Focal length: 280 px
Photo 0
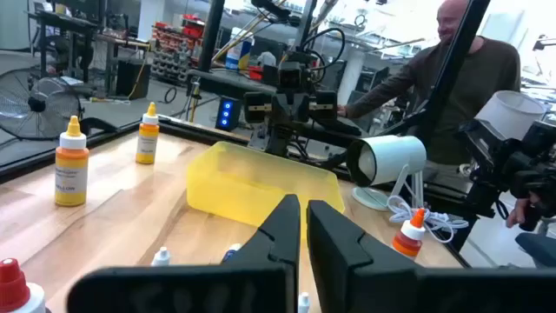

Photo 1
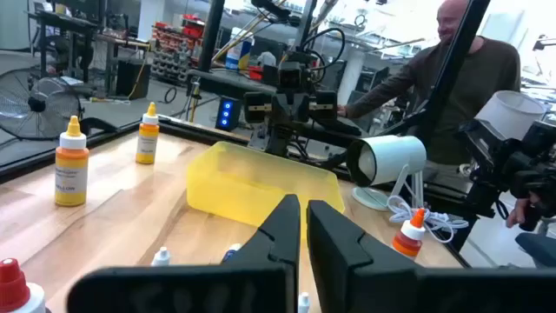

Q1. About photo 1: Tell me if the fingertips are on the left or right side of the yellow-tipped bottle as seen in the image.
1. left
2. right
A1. 2. right

